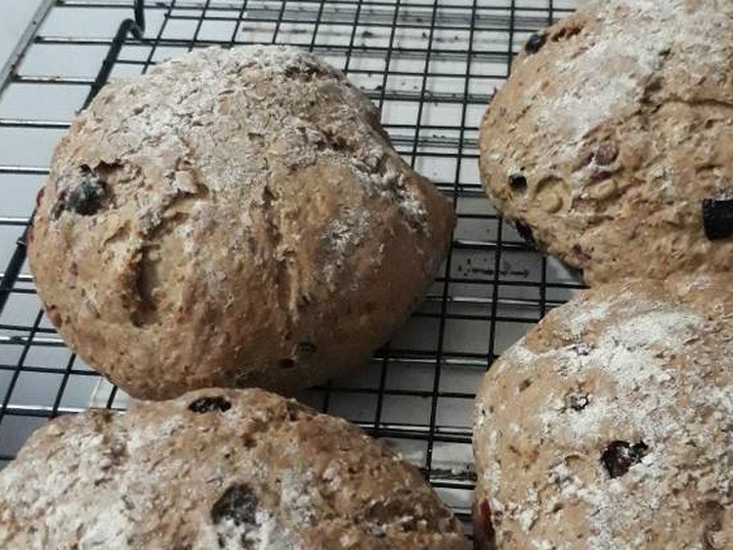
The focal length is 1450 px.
For my lab report, what is the width of the round bread loaf located at (232, 226)? Roughly is fine. Don't use digits.
Twelve centimetres.

Give the depth of the round bread loaf located at (232, 226) relative to the camera. Roughly is fine. Don't use digits.
Forty centimetres.

